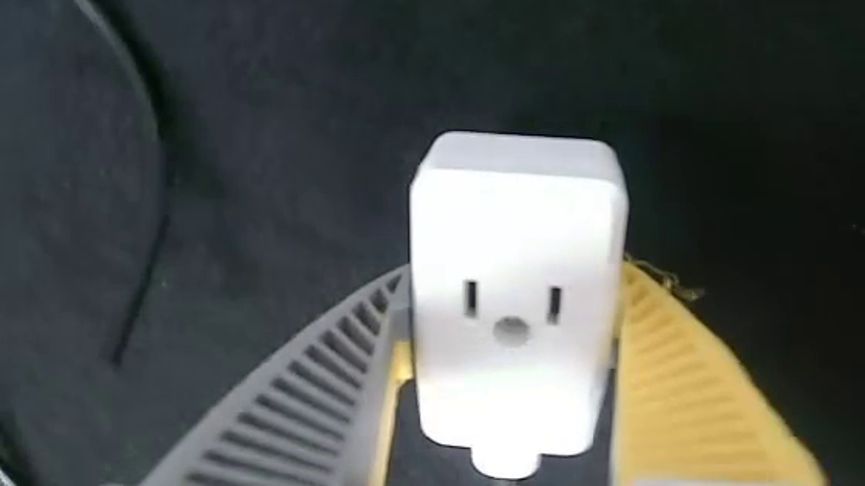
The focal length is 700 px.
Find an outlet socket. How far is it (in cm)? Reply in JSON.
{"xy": [519, 229], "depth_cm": 10.3}
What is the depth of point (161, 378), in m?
0.160
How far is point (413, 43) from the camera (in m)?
0.130
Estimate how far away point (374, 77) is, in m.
0.133
